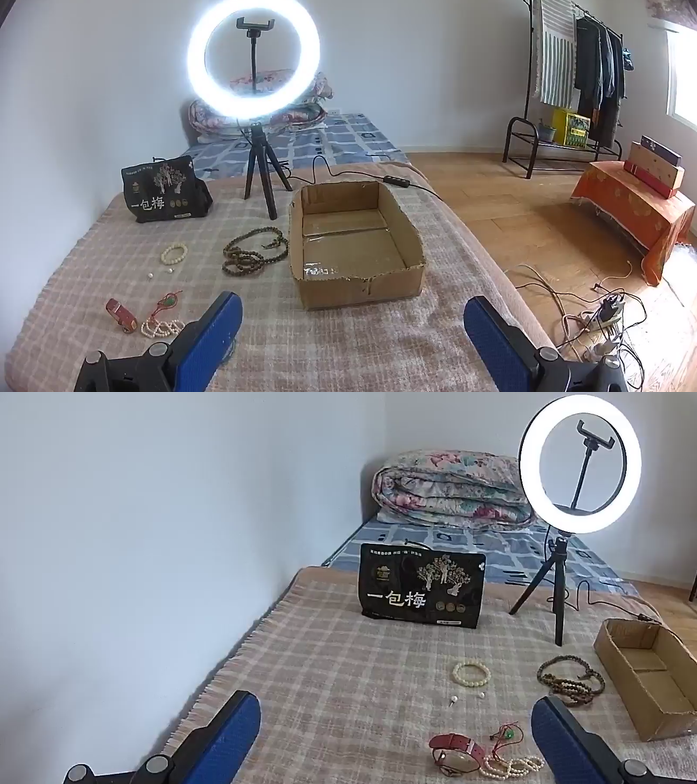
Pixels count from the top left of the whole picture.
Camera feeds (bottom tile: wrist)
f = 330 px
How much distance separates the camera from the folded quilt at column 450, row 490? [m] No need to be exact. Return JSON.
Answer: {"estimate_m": 1.30}
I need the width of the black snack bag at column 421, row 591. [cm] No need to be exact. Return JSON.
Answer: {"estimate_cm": 15}
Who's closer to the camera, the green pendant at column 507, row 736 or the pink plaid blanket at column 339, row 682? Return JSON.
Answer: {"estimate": "green pendant"}
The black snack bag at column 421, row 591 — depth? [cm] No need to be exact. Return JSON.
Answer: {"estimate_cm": 62}
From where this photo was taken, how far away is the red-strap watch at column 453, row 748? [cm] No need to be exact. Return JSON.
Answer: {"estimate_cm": 32}
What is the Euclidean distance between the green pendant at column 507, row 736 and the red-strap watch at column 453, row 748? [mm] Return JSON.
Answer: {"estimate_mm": 107}
